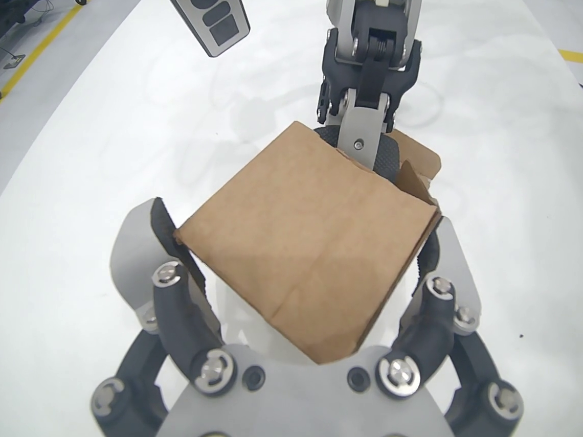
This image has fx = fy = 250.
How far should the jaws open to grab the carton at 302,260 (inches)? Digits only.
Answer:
3.2
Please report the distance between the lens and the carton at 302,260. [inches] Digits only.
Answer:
3.7
